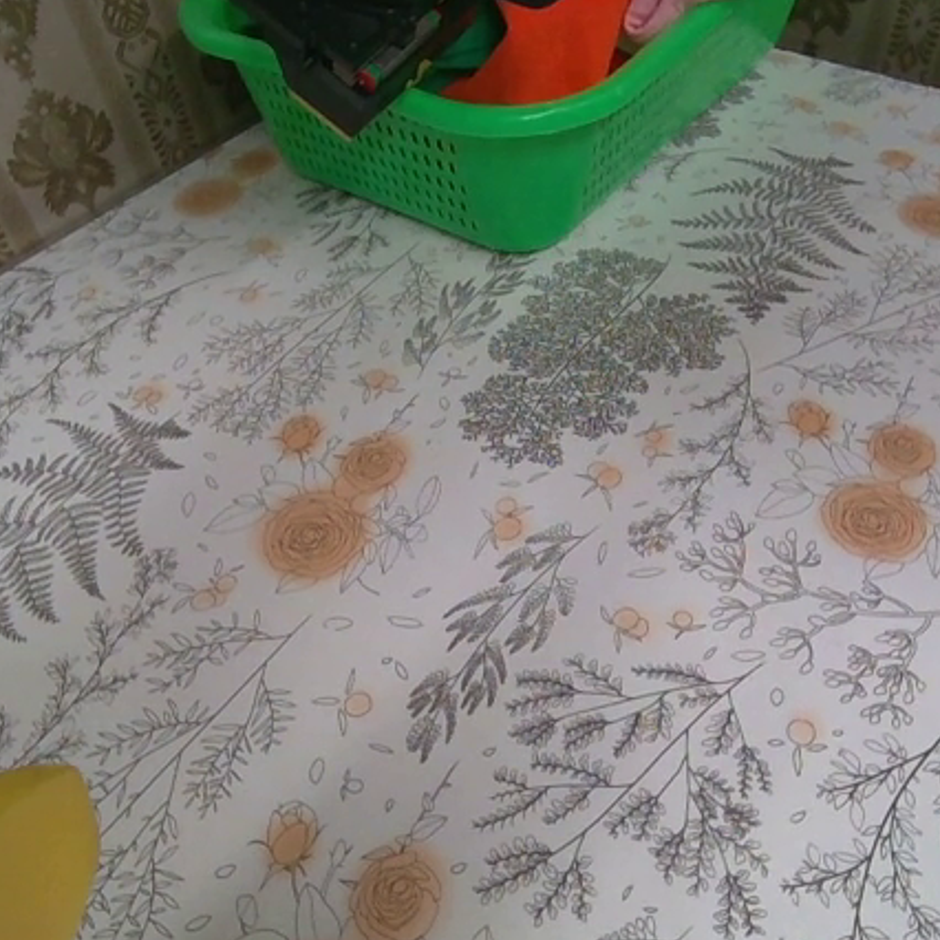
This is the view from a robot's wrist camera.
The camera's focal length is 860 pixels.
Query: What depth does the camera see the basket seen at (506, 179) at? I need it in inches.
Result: 15.7 inches
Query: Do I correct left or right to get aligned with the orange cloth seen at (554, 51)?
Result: right
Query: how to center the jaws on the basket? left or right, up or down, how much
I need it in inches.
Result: 0.0 inches to the left, 1.0 inches up
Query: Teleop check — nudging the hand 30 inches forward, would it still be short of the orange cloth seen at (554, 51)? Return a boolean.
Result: false
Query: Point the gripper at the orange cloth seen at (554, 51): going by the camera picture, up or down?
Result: up
